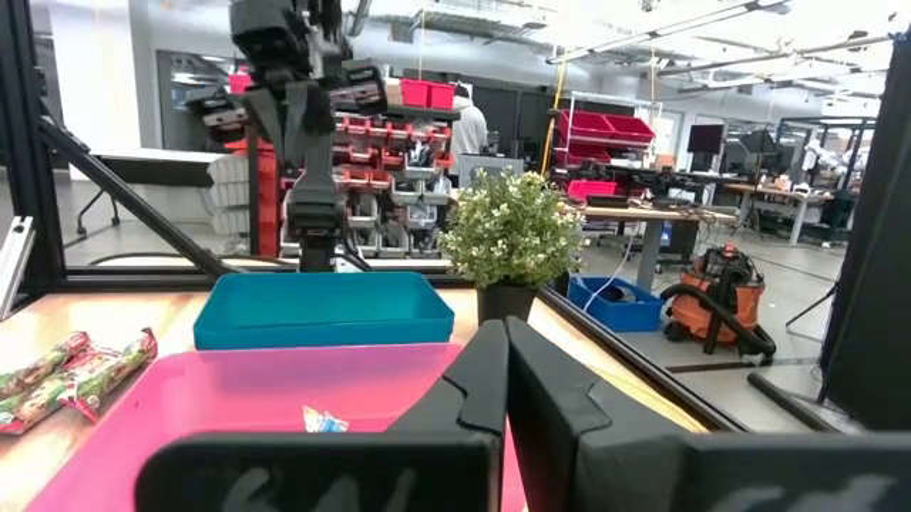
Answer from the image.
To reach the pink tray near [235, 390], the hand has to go left.
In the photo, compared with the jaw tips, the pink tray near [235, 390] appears lower.
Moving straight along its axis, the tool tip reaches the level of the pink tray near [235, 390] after 8.8 inches.
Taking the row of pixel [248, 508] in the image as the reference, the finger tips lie above it.
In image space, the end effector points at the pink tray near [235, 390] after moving down.
